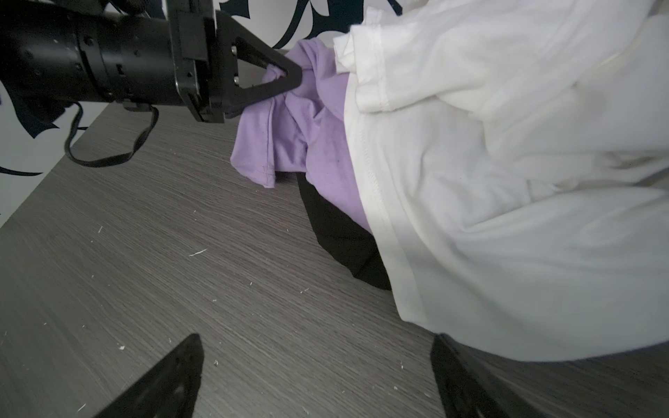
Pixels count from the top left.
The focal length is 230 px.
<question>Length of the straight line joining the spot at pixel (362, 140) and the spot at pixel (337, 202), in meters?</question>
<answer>0.051 m</answer>
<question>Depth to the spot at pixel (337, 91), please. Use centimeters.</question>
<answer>20.5 cm</answer>
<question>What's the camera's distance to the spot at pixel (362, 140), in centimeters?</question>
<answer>17.6 cm</answer>
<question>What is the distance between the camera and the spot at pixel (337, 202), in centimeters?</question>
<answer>19.6 cm</answer>
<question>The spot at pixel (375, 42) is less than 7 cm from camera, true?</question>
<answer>No</answer>
